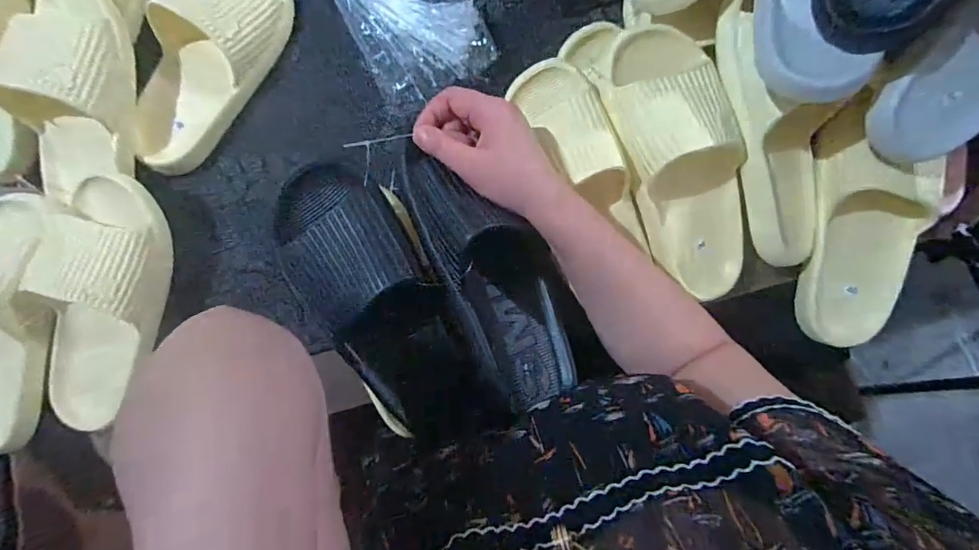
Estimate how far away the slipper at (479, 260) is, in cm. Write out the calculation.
Edge pixels: (410, 141), (534, 405)
True span parallel to the image plane: about 24.6 cm
Span in the image = sqrt((534 - 410)^2 + (405 - 141)^2) = 292 px
Focal length: about 470 px
Distance from the camera = focal length * true span / span in the image = 470 * 24.6 / 292 = 39.6 cm
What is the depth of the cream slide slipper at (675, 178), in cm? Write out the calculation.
Edge pixels: (641, 26), (728, 292)
True span parallel to the image plane: about 24.8 cm
Span in the image = sqrt((728 - 641)^2 + (292 - 26)^2) = 280 px
Distance from the camera = focal length * true span / span in the image = 470 * 24.8 / 280 = 41.6 cm
